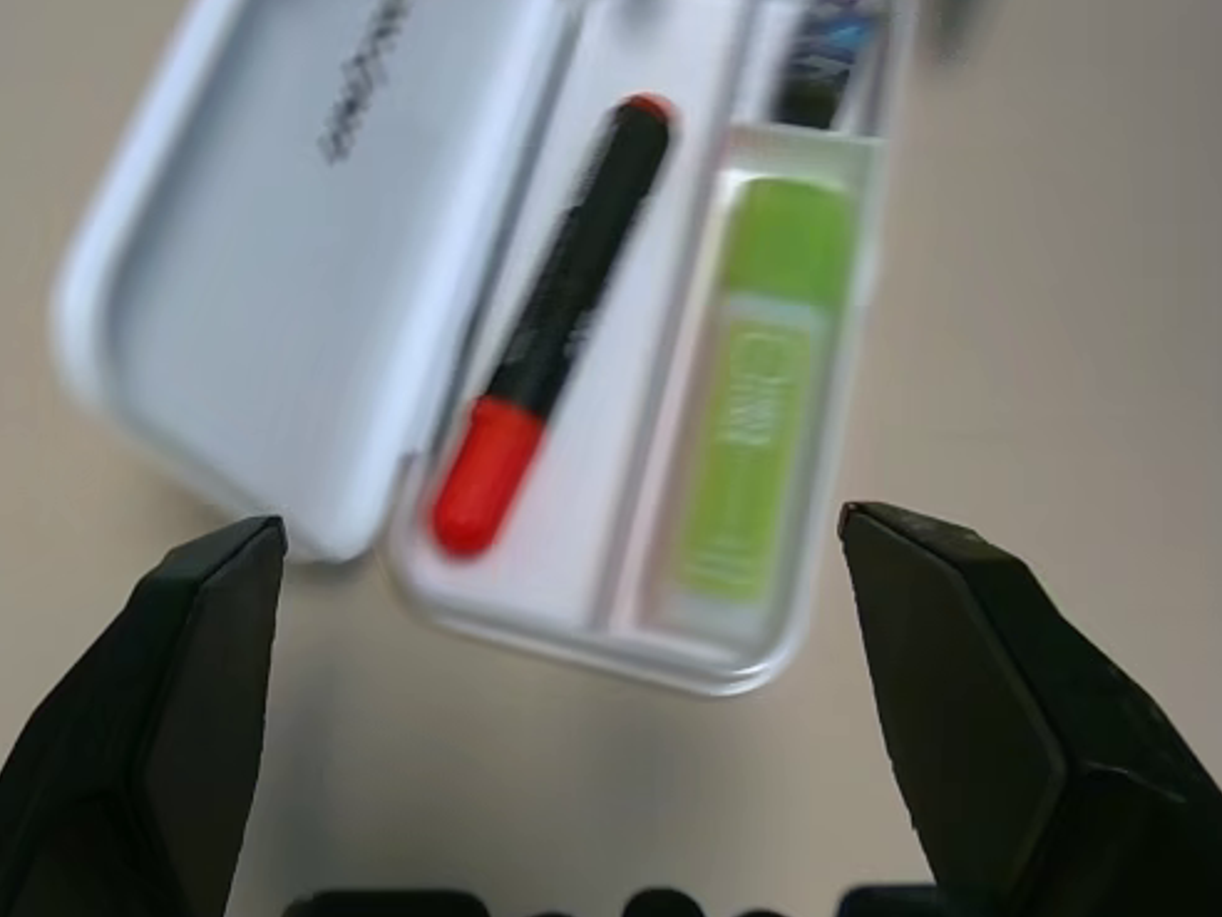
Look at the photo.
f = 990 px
- the green highlighter at column 793, row 229 breadth: 24 mm.
- the red marker at column 510, row 416 width estimate: 14 mm.
- camera-to-red marker at column 510, row 416 distance: 210 mm.
